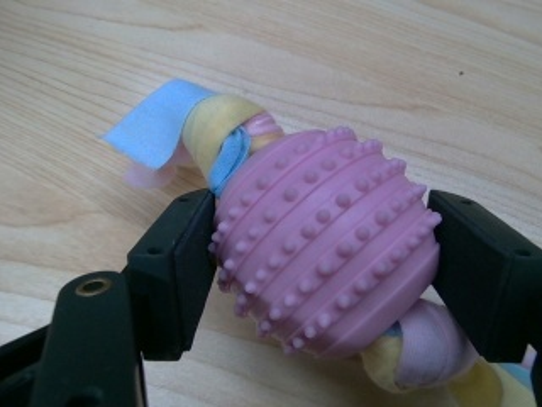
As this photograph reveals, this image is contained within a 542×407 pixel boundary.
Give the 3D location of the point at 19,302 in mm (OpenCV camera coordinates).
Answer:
(-94, 37, 142)

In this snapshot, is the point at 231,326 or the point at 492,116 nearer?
the point at 231,326

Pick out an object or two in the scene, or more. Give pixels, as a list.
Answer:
- pink bumpy toy (326, 246)

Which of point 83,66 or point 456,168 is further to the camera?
point 83,66

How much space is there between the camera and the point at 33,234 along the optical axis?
0.493 ft

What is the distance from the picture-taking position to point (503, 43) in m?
0.169

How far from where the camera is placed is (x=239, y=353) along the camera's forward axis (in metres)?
0.132

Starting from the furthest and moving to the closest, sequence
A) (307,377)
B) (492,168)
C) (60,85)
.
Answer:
(60,85), (492,168), (307,377)

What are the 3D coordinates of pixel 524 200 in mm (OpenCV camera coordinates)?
(103, -1, 144)

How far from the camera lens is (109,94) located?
170mm

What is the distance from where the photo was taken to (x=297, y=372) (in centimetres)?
12.9

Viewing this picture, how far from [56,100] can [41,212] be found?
53mm

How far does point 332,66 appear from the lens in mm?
169

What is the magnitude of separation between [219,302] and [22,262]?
7.9 centimetres

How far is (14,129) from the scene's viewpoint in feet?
0.544

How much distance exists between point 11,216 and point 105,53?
0.084 metres

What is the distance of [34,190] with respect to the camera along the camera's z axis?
156 millimetres
